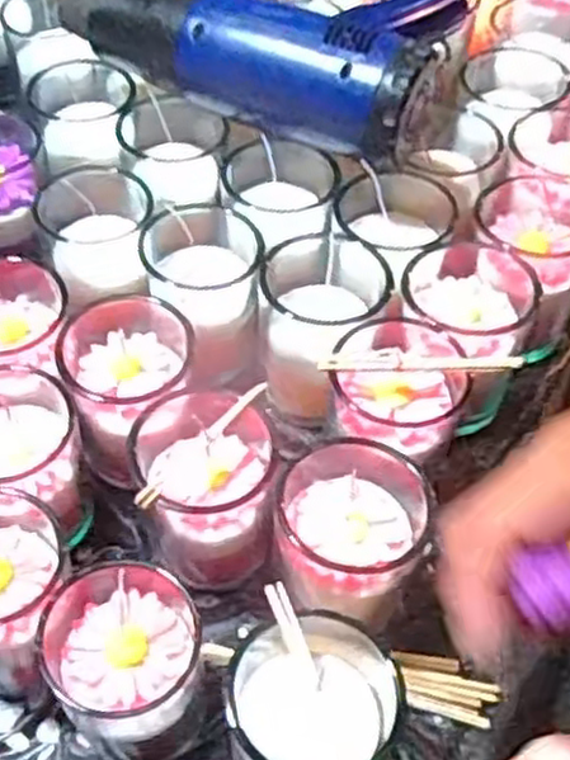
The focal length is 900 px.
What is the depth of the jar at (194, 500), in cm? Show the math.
Edge pixels: (203, 391), (203, 591)
Physical span ≈ 10.6 cm
Span in the image = 591 − 391 = 200 px
Distance = focal length × physical span ÷ span in the image = 900 × 10.6 ÷ 200 = 47.7 cm
